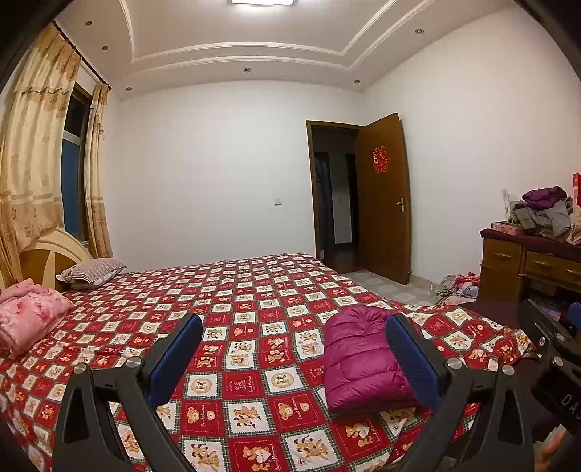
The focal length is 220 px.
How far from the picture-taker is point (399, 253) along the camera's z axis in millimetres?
2464

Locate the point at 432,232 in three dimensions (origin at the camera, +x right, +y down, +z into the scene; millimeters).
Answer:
(1446, -198, 2009)

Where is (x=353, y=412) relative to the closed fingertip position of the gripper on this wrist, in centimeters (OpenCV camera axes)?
(11.1, 26.3, 19.5)

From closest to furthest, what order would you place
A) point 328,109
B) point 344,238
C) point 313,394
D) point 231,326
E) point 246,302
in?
1. point 313,394
2. point 231,326
3. point 246,302
4. point 328,109
5. point 344,238

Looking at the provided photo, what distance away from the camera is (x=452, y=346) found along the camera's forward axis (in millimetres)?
435

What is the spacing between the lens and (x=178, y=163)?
2.06 m

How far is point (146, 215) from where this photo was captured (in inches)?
78.92

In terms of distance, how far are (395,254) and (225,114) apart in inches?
103.14

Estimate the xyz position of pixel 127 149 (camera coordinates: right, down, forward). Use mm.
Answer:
(-1870, -1140, 1809)

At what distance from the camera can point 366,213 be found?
295.2 cm

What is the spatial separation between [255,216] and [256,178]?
0.44 metres

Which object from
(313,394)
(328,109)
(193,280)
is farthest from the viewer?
(328,109)

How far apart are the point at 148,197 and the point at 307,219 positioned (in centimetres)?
184.7

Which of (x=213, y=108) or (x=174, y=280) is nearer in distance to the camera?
(x=174, y=280)

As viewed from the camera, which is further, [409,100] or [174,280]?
[409,100]

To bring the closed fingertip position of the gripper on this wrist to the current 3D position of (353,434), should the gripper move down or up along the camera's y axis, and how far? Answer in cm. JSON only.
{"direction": "down", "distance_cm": 29.5}

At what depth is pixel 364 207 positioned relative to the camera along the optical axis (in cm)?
296.7

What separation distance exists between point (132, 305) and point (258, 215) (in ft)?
5.76

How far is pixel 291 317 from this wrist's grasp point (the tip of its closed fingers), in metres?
0.66

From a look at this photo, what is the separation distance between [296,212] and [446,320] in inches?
86.18

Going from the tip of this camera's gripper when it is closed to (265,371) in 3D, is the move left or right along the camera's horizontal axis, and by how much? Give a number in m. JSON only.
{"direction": "left", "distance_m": 0.069}

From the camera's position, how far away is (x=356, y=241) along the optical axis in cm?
442.0

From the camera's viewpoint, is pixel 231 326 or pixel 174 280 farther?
pixel 174 280

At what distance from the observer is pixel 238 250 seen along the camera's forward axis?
95.01 inches

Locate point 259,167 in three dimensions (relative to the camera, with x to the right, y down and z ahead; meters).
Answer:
(-0.381, -0.944, 2.378)

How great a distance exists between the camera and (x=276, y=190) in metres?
2.48

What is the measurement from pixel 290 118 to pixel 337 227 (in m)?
2.45
